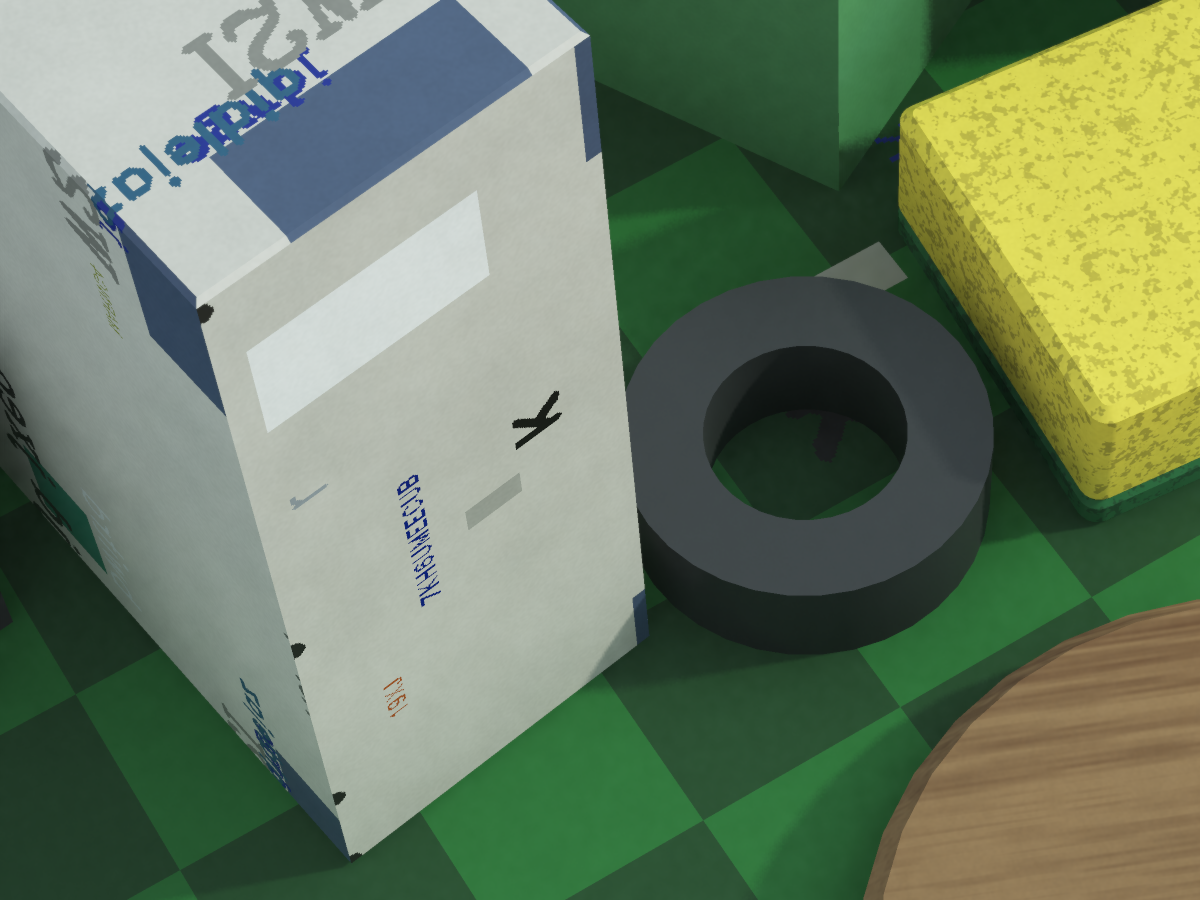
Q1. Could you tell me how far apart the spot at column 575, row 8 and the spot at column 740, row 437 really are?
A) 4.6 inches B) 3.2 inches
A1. B)

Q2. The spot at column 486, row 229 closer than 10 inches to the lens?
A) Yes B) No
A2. B)

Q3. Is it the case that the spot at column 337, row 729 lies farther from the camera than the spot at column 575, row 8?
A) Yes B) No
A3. B)

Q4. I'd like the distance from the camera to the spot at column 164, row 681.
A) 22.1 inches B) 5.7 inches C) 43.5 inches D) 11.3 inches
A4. A)

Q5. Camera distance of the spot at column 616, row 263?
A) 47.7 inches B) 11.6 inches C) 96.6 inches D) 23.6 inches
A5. D)

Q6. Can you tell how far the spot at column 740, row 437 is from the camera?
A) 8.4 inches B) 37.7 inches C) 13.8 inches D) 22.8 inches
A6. D)

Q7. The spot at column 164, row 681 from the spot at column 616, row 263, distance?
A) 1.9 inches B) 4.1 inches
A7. B)

